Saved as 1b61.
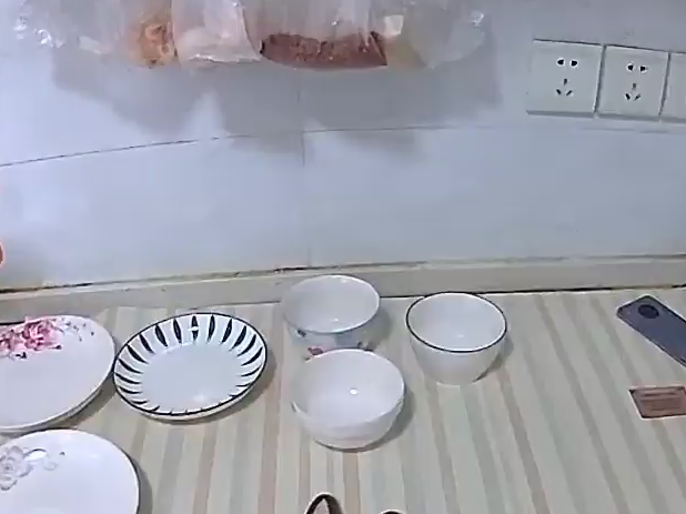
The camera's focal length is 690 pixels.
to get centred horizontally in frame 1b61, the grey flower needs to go right.
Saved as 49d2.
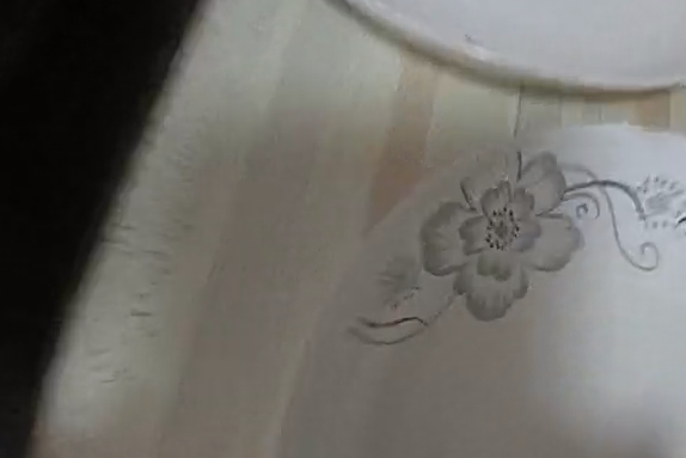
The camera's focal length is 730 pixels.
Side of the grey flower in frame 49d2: right.
